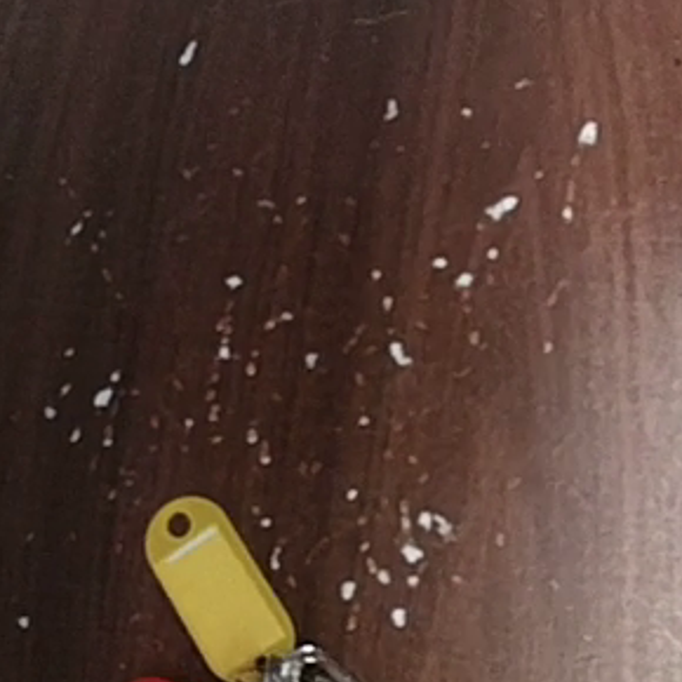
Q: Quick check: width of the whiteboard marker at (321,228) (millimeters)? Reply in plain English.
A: I can't spot any whiteboard marker.
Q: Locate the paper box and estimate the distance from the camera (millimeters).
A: I'd need a view that shows the paper box, and this one doesn't.
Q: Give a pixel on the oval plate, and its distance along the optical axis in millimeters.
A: I don't see any oval plate in this image.
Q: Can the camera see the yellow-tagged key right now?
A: Yep
